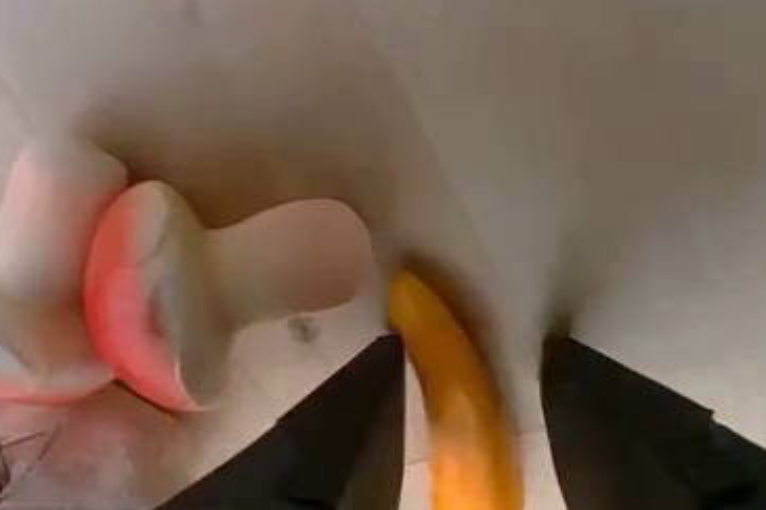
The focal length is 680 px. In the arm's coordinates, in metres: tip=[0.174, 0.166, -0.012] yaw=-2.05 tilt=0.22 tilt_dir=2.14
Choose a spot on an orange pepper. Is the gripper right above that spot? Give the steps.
Orange pepper: pixel (454, 416)
Where the gripper would land: (490, 362)
Error right in the picture ≈ -0.004 m
Error up in the picture ≈ -0.002 m
Picture right, in the arm's axes = (cos(yaw), sin(yaw)) = (cos(-2.05), sin(-2.05)) = (-0.461, -0.887)
Picture up, in the arm's axes = (-sin(yaw), cos(yaw)) = (0.887, -0.461)
Move = error right × picture right + error up × picture up = -0.004 × (-0.461, -0.887) + (-0.002) × (0.887, -0.461) = (0.000, 0.004) m
Target = tip + move = (0.174, 0.166) + (0.000, 0.004) = (0.174, 0.170) m
Length of the move = √(0.000² + 0.004²) = 0.004 m
Lined up (within 0.02 m)? 0.004 < 0.02, so yes
